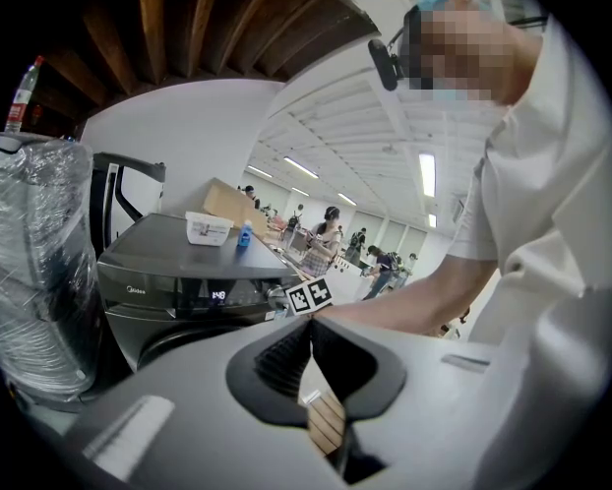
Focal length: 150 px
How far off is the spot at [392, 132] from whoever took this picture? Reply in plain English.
I'd say 1.57 m.

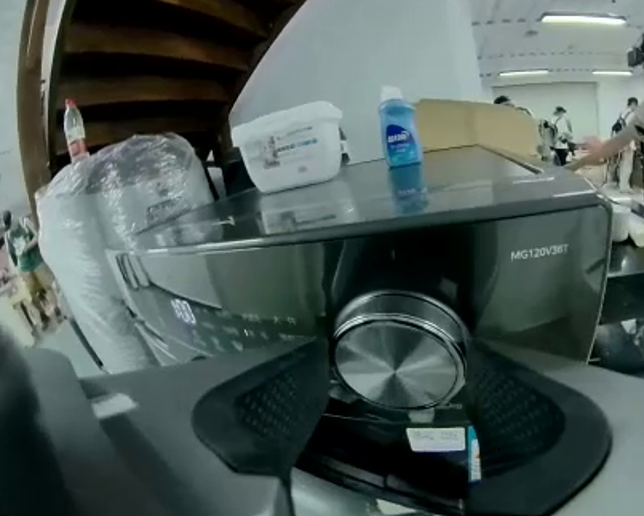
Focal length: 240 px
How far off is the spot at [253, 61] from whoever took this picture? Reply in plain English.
I'd say 1.46 m.

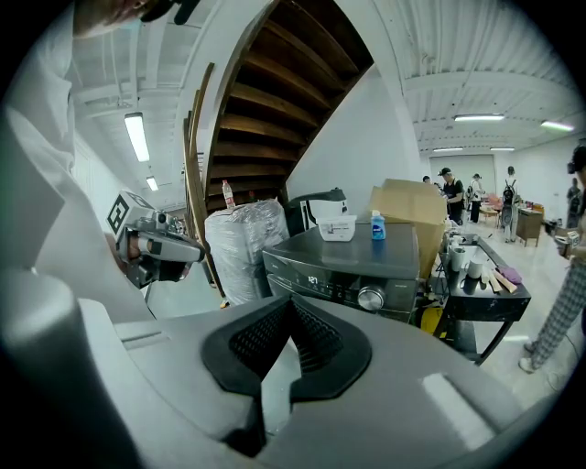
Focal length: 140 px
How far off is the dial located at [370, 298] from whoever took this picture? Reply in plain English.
I'd say 0.29 m.

